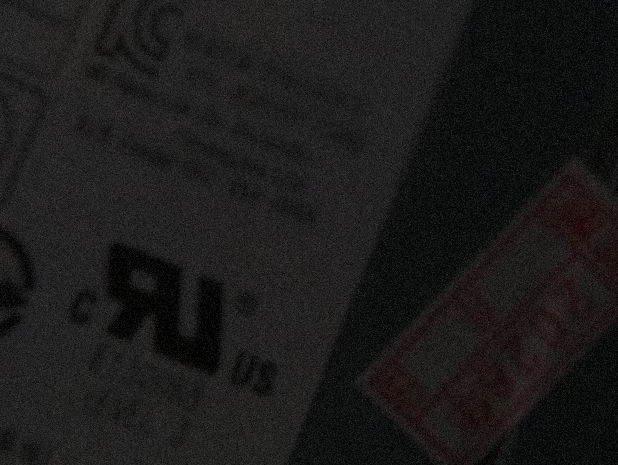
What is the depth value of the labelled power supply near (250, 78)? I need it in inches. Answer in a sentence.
I'd say 1.4 inches.
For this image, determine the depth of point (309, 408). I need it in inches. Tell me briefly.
Roughly 1.4 inches from the viewpoint.
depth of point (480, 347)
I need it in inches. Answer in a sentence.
Point (480, 347) sits about 1.4 inches away.
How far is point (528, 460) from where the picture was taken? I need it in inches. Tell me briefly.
Roughly 1.4 inches from the viewpoint.
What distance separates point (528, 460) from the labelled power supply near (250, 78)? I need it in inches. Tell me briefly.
Around 0.9 inches, point to point.
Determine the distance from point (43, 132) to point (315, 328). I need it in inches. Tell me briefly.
About 0.6 inches apart.
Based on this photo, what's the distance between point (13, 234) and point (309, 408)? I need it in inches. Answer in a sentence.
The distance is about 0.6 inches.
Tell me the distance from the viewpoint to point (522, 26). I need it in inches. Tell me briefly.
Somewhere near 1.3 inches.
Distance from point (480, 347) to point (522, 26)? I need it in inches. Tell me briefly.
Estimated: 0.6 inches.
